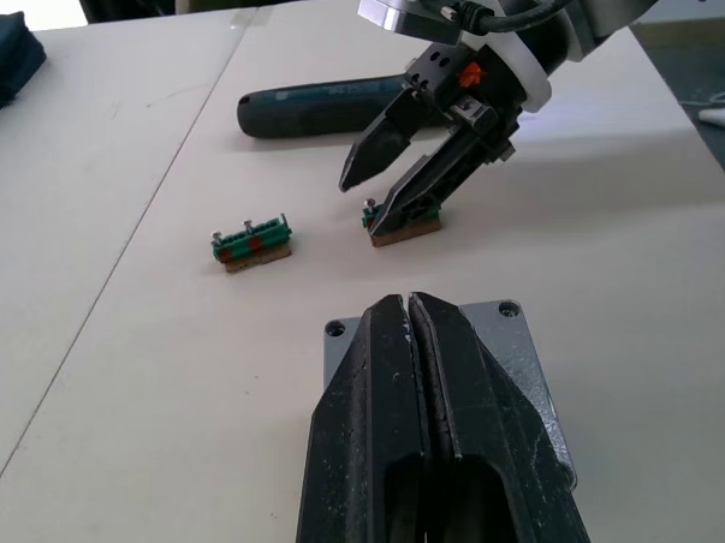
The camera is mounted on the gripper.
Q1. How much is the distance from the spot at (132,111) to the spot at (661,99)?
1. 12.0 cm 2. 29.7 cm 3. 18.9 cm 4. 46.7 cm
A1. 4

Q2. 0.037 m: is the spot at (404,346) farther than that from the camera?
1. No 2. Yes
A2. 2

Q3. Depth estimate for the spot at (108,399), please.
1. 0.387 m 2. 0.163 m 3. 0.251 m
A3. 3

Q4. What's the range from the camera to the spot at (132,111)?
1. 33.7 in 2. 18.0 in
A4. 2

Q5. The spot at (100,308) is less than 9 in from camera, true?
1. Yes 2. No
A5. 2

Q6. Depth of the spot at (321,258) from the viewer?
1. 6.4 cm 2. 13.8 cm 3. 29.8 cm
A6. 3

